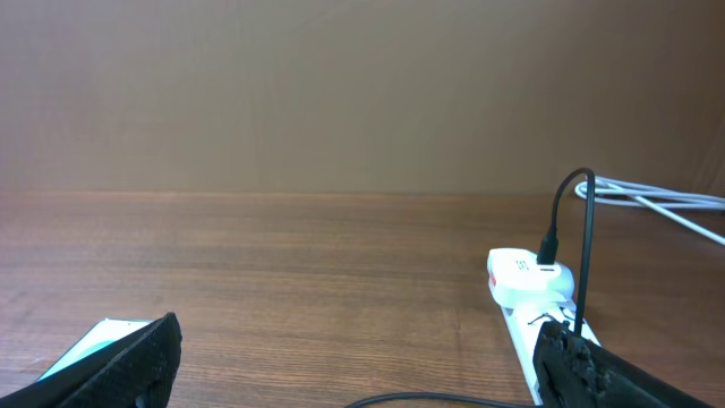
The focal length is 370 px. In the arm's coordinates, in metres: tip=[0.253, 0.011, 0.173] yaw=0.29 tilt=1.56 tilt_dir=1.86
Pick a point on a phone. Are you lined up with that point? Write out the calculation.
Phone: at (111, 329)
Spot straight below the gripper: below the picture
Error right in the picture ≈ -0.243 m
Error up in the picture ≈ 0.195 m
Picture right, in the arm's axes = (cos(yaw), sin(yaw)) = (cos(0.29), sin(0.29)) = (0.958, 0.286)
Picture up, in the arm's axes = (-sin(yaw), cos(yaw)) = (-0.286, 0.958)
Move = error right · picture right + error up · picture up = -0.243 · (0.958, 0.286) + 0.195 · (-0.286, 0.958) = (-0.289, 0.117) m
New position = tip + move = (0.253, 0.011) + (-0.289, 0.117) = (-0.036, 0.128) m
Length of the move = √((-0.289)² + 0.117²) = 0.312 m
Lined up (within 0.02 m)? 0.312 ≥ 0.02, so no
